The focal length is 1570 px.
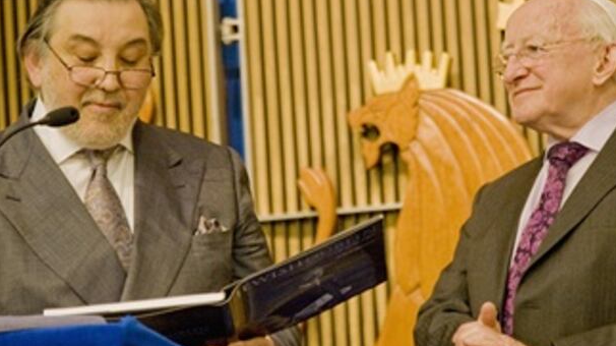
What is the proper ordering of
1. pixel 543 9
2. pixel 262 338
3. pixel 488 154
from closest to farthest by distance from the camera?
1. pixel 262 338
2. pixel 543 9
3. pixel 488 154

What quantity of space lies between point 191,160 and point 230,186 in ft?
0.34

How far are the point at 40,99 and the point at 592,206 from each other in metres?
1.20

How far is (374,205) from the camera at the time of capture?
4.73 meters

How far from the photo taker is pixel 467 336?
10.8 ft

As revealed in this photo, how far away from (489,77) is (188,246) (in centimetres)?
175

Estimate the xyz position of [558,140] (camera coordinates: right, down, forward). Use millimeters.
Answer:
(566, -72, 3549)

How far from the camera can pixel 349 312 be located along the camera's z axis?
4780mm

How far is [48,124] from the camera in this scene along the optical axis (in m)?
2.70

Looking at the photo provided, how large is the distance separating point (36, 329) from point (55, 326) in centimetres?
3

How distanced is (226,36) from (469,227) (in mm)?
1570

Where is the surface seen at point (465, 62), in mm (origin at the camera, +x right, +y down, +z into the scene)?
(470, -330, 4706)

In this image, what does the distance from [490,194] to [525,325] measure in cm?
48

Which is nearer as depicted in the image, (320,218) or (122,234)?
(122,234)

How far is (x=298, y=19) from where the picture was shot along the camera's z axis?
490cm

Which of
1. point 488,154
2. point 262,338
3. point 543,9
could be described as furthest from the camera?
point 488,154

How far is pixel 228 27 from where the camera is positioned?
5.02 meters

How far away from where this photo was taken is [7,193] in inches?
126

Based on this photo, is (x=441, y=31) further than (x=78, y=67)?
Yes

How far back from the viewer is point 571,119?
11.5 ft

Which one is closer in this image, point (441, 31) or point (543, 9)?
point (543, 9)

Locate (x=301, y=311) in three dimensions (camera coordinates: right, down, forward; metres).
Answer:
(-0.01, 0.25, 2.88)

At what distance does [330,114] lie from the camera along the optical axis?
4.83 metres
